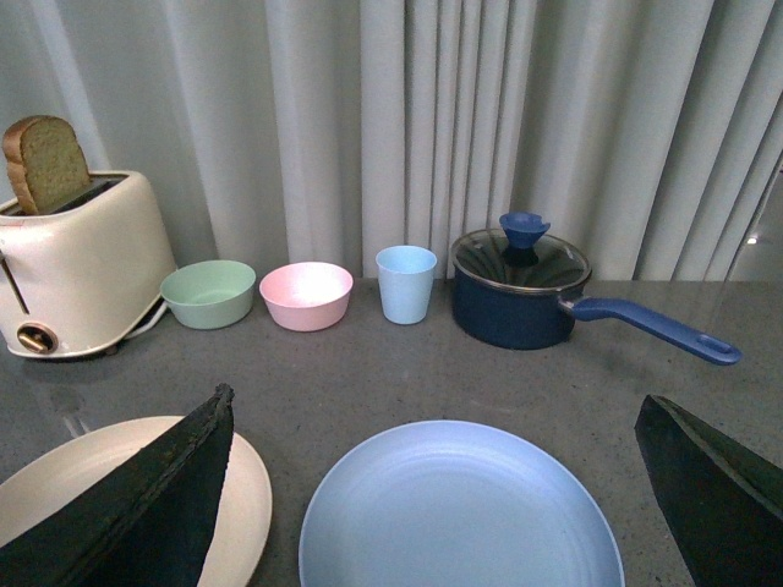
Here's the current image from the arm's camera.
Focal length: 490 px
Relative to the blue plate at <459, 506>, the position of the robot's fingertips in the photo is higher.
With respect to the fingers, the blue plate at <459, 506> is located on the right.
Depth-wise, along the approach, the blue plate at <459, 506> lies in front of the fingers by 0.176 m.
